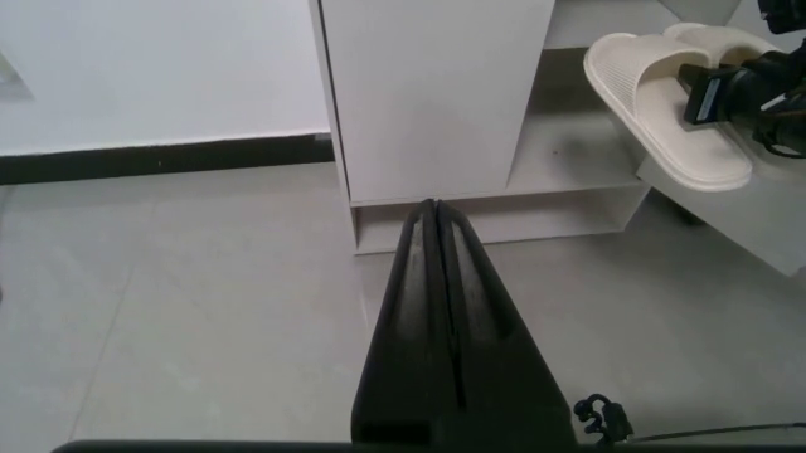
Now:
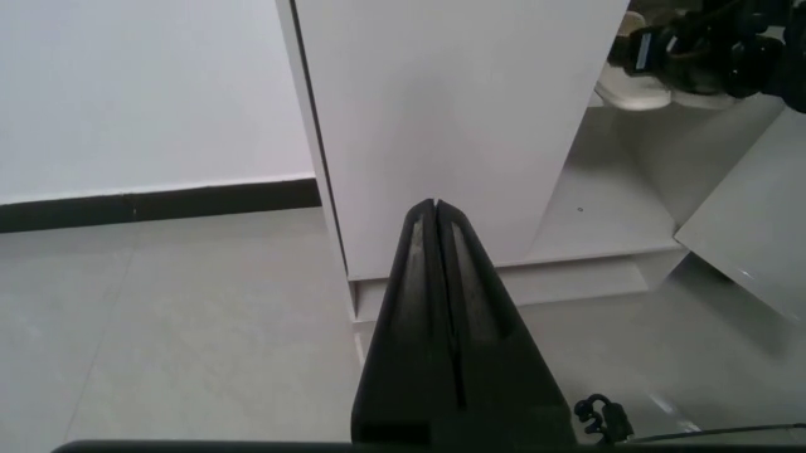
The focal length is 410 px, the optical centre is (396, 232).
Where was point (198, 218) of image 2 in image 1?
[216, 171]
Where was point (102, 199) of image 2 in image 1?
[131, 151]
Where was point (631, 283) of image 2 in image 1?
[601, 222]
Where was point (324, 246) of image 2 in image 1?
[329, 193]
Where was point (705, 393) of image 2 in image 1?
[662, 310]
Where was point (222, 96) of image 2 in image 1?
[241, 54]
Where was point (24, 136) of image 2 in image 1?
[67, 90]
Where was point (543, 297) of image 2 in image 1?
[523, 233]
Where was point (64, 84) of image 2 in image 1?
[106, 42]
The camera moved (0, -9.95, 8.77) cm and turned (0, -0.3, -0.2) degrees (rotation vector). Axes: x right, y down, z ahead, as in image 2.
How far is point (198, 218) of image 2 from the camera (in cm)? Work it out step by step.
Match in image 1: (216, 171)
Lens distortion: small
With the camera's turn undone = (216, 171) rotated by (0, 0.3, 0.2) degrees = (219, 171)
Shift in y = 171 - 218 = -47 px
Pixels from centre = 171 - 232 = -61 px
Depth = (focal length * move down - pixels from centre * move ahead) / shift = (410 * (-9.95) - (-61) * 8.77) / (-47) = (-4079.5 - (-534.97)) / (-47) = -3544.53 / (-47) = 75.4 cm
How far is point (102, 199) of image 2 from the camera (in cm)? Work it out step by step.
Match in image 1: (131, 151)
Lens distortion: small
With the camera's turn undone = (131, 151) rotated by (0, 0.3, 0.2) degrees = (134, 150)
Shift in y = 150 - 199 = -49 px
Pixels from centre = 150 - 232 = -82 px
Depth = (focal length * move down - pixels from centre * move ahead) / shift = (410 * (-9.95) - (-82) * 8.77) / (-49) = (-4079.5 - (-719.14)) / (-49) = -3360.36 / (-49) = 68.6 cm
